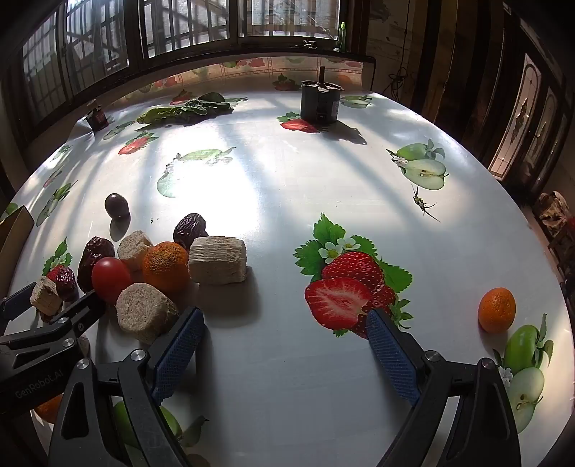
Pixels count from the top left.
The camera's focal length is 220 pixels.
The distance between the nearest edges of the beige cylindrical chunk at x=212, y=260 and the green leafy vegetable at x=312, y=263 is 32 millimetres.
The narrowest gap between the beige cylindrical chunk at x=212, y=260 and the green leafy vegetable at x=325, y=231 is 52 millimetres.
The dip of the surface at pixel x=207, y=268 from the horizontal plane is 66 degrees.
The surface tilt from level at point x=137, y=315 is 1 degree.
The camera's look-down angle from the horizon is 49 degrees.
